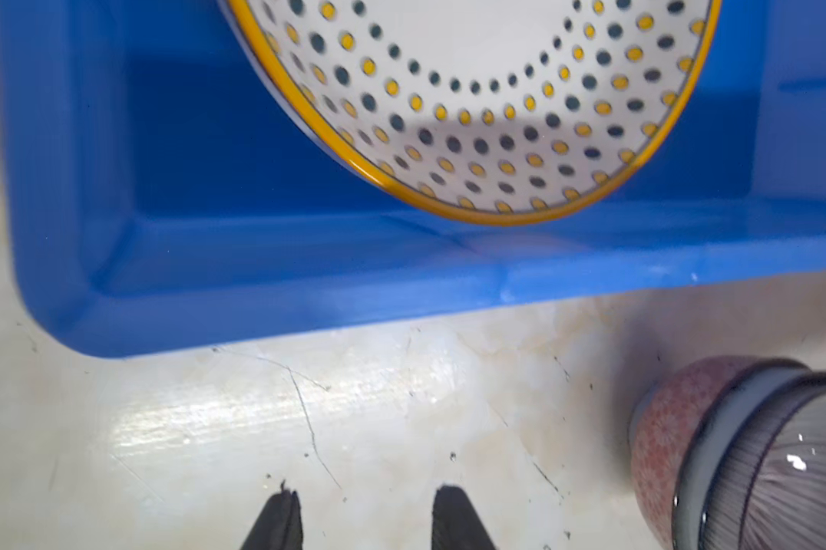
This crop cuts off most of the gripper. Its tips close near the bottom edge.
To line the gripper up with the pink-patterned bowl at (663, 438), it needs to move 15.2 cm to the right.
Along the camera's viewing axis, the pink-patterned bowl at (663, 438) is 25.5 cm out.
